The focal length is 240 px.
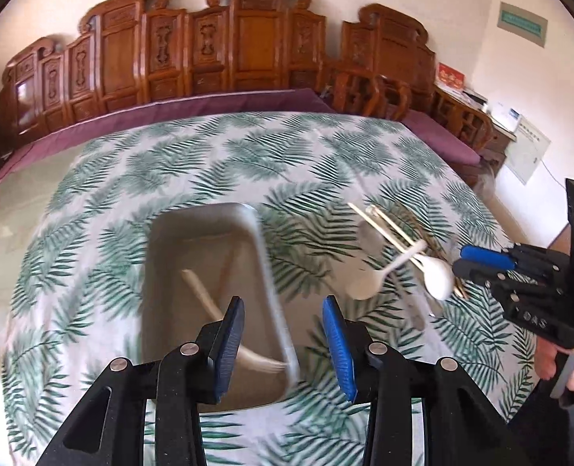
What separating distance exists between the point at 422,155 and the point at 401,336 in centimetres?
50.7

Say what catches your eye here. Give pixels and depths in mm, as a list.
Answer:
- leaf-print tablecloth [213, 162]: 411 mm
- grey metal tray [202, 225]: 276 mm

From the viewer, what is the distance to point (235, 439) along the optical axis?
153mm

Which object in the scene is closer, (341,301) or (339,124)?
(341,301)

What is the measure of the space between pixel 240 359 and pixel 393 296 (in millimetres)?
191

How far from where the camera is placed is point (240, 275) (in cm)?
26.8

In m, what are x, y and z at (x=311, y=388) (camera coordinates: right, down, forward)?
(0.023, 0.145, 0.195)

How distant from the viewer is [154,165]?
39.6cm

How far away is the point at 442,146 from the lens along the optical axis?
88.7 cm

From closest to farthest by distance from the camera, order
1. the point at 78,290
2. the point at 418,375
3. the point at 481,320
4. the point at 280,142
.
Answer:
the point at 418,375 → the point at 78,290 → the point at 481,320 → the point at 280,142

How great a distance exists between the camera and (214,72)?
0.963 m

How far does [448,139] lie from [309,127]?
36.32 inches

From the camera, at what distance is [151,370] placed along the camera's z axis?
7.0cm

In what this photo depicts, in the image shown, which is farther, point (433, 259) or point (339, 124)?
point (339, 124)

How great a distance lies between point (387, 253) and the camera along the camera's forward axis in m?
0.315

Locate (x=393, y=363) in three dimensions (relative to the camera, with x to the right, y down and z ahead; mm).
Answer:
(37, 45, 70)

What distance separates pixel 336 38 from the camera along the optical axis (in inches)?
39.35

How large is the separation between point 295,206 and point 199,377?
0.301m
